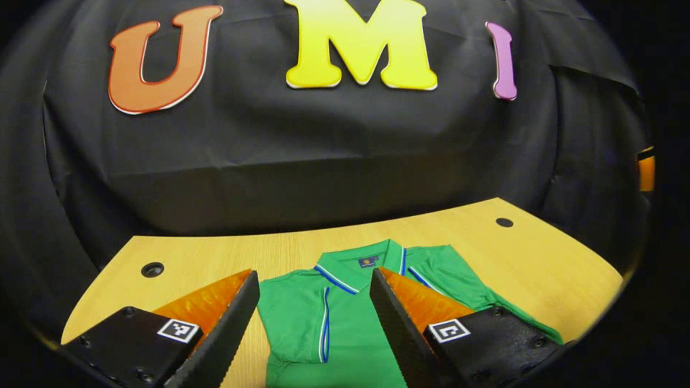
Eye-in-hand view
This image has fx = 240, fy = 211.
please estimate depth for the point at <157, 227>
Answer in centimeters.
41.3
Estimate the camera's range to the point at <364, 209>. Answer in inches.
21.0
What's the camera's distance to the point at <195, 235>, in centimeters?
45.0
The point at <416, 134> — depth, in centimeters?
48.0
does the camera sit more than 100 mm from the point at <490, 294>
yep
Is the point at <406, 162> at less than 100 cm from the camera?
yep
